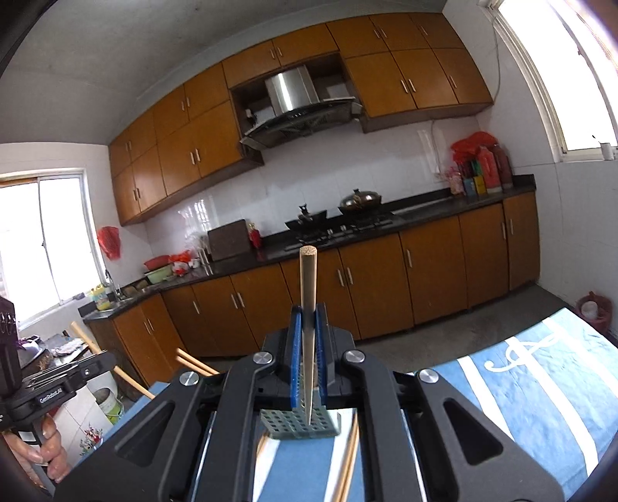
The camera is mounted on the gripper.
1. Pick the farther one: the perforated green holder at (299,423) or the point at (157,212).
The point at (157,212) is the farther one.
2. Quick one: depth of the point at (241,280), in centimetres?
Close to 155.1 centimetres.
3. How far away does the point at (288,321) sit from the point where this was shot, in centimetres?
Estimated at 156.4 centimetres.
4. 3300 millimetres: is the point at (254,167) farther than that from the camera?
no
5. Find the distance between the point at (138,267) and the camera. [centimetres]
About 209.5 centimetres.
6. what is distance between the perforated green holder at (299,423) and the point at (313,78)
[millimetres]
They're about 2230 millimetres apart.
